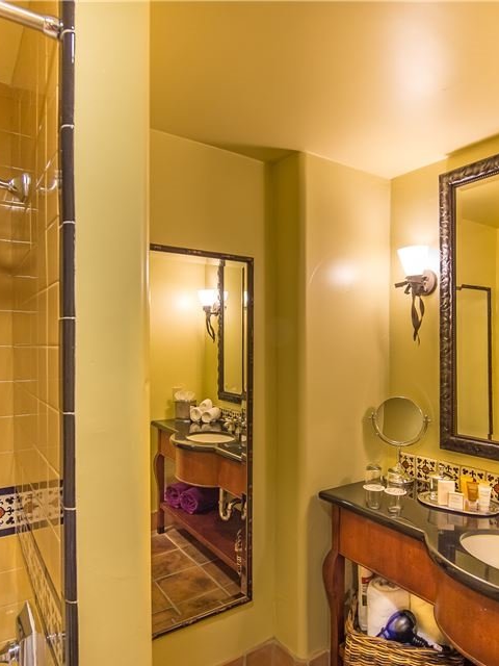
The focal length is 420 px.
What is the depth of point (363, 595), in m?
1.74
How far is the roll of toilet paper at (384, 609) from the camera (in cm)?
167.4
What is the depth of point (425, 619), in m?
1.64
